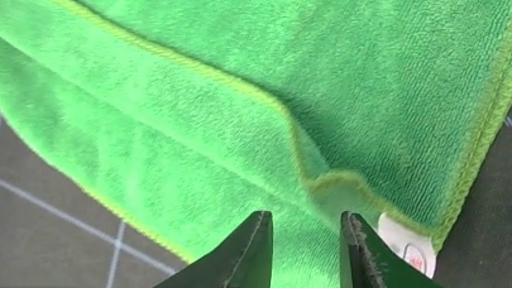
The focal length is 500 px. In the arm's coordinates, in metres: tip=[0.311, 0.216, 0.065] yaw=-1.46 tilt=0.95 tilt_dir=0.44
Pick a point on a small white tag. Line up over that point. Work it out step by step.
Small white tag: at (416, 249)
Spot straight below the gripper: (345, 217)
Offset right in the picture ≈ 0.025 m
Offset up in the picture ≈ -0.011 m
Picture right, in the arm's axes = (cos(yaw), sin(yaw)) = (cos(-1.46), sin(-1.46)) = (0.111, -0.994)
Picture up, in the arm's axes = (-sin(yaw), cos(yaw)) = (0.994, 0.111)
Move = offset right × picture right + offset up × picture up = 0.025 × (0.111, -0.994) + (-0.011) × (0.994, 0.111) = (-0.008, -0.026) m
Target = tip + move = (0.311, 0.216) + (-0.008, -0.026) = (0.303, 0.190) m
Distance to move = √((-0.008)² + (-0.026)²) = 0.027 m
Lined up before the move (within 0.02 m)? 0.027 ≥ 0.02, so no
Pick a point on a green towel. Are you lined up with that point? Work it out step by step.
Green towel: at (223, 42)
Spot straight below the gripper: (345, 217)
Offset right in the picture ≈ -0.057 m
Offset up in the picture ≈ 0.070 m
Picture right, in the arm's axes = (cos(yaw), sin(yaw)) = (cos(-1.46), sin(-1.46)) = (0.111, -0.994)
Picture up, in the arm's axes = (-sin(yaw), cos(yaw)) = (0.994, 0.111)
Move = offset right × picture right + offset up × picture up = -0.057 × (0.111, -0.994) + 0.070 × (0.994, 0.111) = (0.063, 0.064) m
Target = tip + move = (0.311, 0.216) + (0.063, 0.064) = (0.374, 0.280) m
Distance to move = √(0.063² + 0.064²) = 0.090 m
Lined up (within 0.02 m)? 0.090 ≥ 0.02, so no
